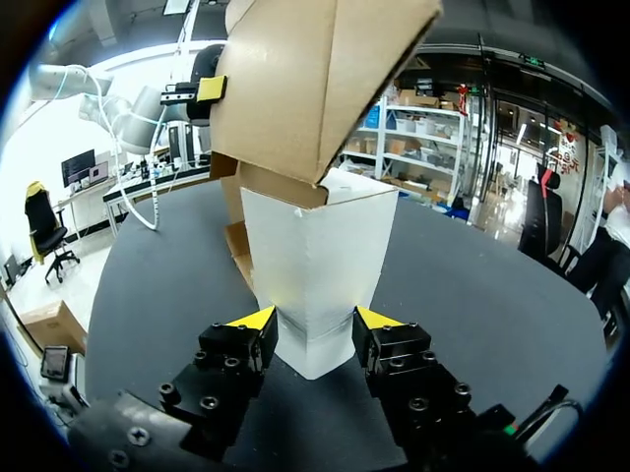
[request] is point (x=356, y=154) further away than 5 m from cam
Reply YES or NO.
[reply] NO
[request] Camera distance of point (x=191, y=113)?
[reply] The z-distance from the camera to point (x=191, y=113) is 0.198 m.
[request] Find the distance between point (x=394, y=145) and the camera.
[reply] Looking through the camera, point (x=394, y=145) is about 2.584 m away.
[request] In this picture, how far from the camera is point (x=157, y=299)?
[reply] Point (x=157, y=299) is at a depth of 0.178 m.
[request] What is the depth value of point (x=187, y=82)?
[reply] Point (x=187, y=82) sits 0.164 m from the camera.
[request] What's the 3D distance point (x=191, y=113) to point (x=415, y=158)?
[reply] Point (x=415, y=158) lies at a distance from point (x=191, y=113) of about 2.737 m.
